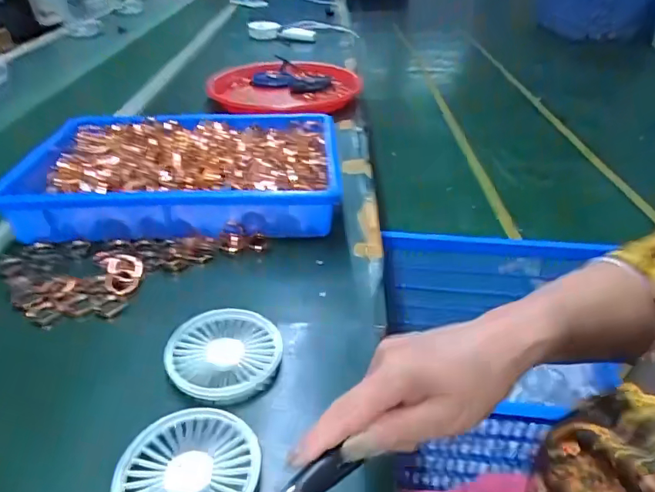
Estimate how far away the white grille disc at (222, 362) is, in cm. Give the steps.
Endpoints: (162, 355), (283, 355)
True size: about 9.8 cm
Size in pixels = 283 - 162 = 121 px
Focal length: about 480 px
Depth = focal length * true size / size in pixels = 480 * 9.8 / 121 = 38.9 cm
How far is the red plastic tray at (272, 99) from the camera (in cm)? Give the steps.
Endpoints: (206, 87), (362, 87)
True size: about 29.1 cm
Size in pixels = 362 - 206 = 156 px
Depth = focal length * true size / size in pixels = 480 * 29.1 / 156 = 89.5 cm
